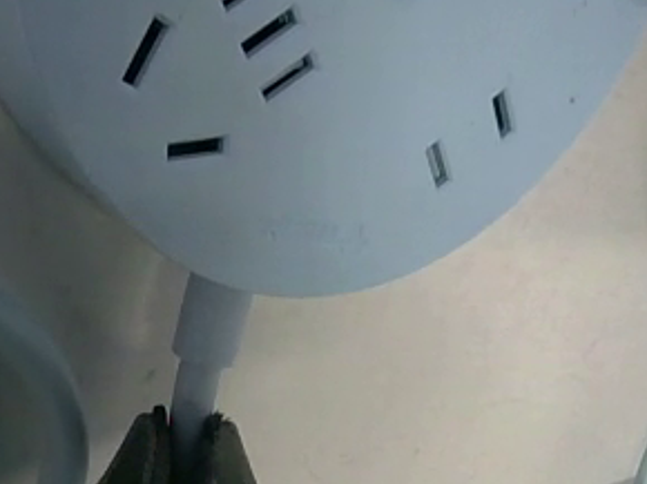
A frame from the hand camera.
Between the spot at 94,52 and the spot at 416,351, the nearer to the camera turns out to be the spot at 94,52.
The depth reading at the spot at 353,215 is 125 millimetres.
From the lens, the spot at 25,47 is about 90 millimetres away.
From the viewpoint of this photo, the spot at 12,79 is 100 millimetres away.
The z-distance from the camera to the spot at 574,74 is 138 millimetres.
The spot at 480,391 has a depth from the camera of 217 millimetres.
